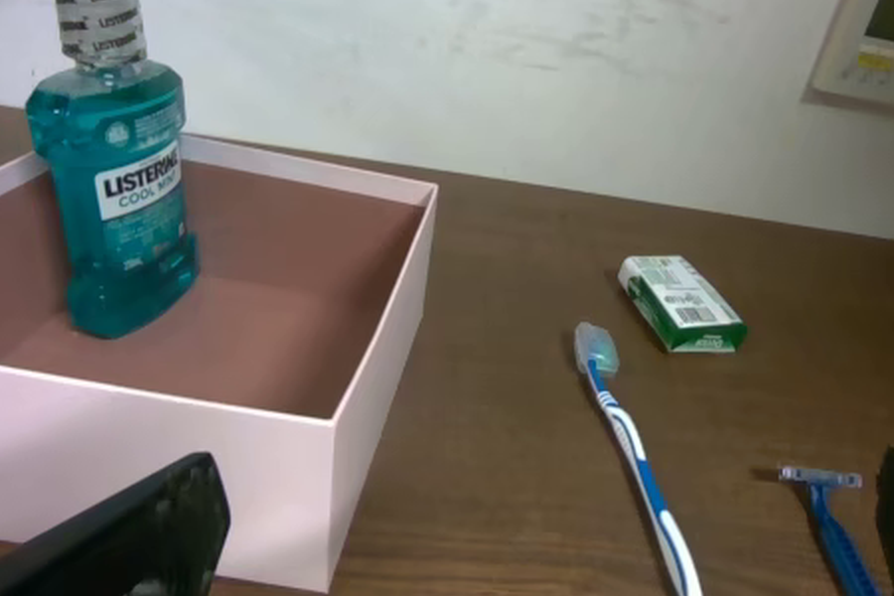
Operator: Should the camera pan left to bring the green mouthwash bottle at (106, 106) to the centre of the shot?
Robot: yes
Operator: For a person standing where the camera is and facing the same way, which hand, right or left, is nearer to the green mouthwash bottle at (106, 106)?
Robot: left
